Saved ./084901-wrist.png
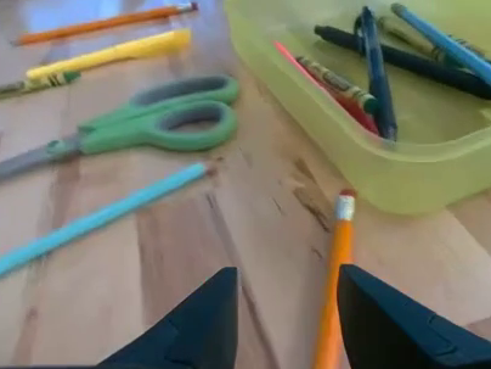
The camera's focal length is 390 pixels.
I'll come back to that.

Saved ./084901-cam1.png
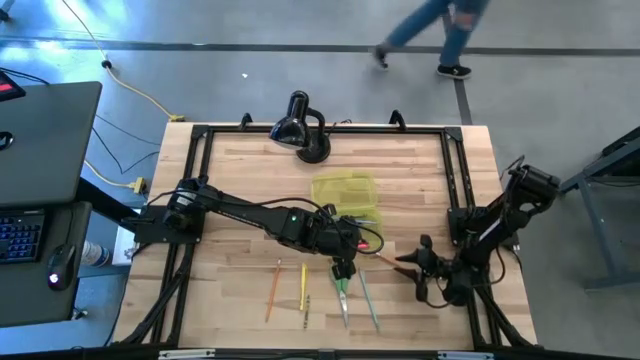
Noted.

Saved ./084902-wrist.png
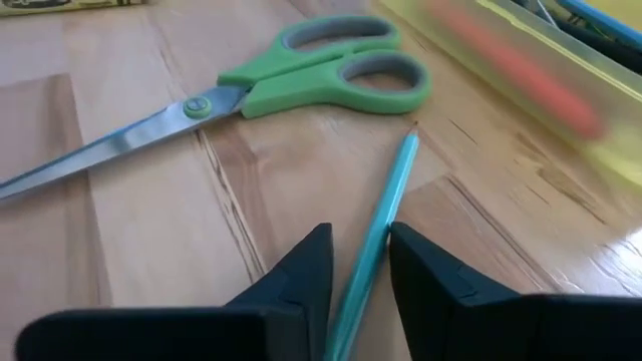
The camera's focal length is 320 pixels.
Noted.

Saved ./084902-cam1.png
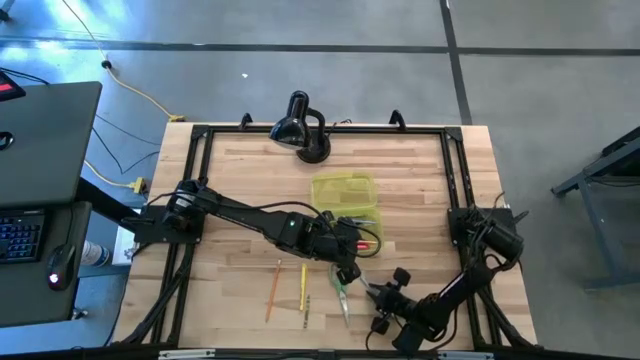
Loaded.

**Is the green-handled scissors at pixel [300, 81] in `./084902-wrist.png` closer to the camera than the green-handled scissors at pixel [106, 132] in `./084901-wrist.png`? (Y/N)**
Y.

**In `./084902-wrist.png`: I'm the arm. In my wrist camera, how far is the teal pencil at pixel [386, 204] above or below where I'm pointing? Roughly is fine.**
Up 10 mm.

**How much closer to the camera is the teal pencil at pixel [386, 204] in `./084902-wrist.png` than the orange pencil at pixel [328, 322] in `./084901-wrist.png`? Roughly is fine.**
28 mm.

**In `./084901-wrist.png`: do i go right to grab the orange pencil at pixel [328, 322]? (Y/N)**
Y.

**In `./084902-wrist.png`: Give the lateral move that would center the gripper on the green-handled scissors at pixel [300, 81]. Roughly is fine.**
Left 22 mm.

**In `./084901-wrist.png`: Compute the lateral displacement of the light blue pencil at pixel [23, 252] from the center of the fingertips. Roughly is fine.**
Left 119 mm.

